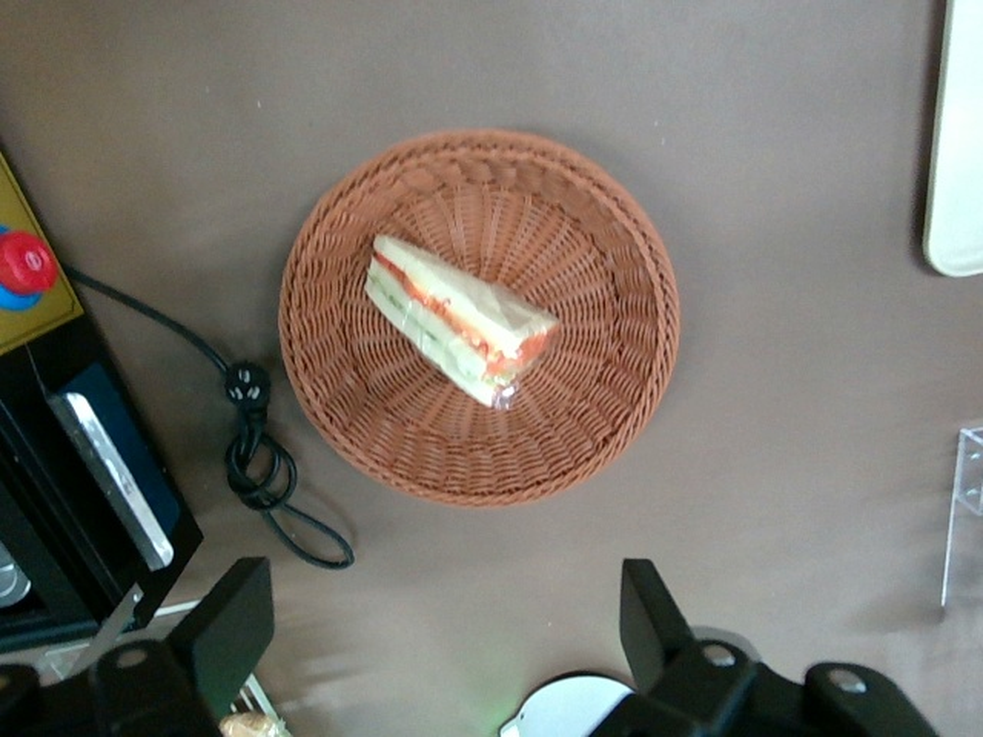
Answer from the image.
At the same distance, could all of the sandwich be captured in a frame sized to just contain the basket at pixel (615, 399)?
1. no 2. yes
2
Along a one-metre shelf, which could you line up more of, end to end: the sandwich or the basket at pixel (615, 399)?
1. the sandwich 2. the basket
1
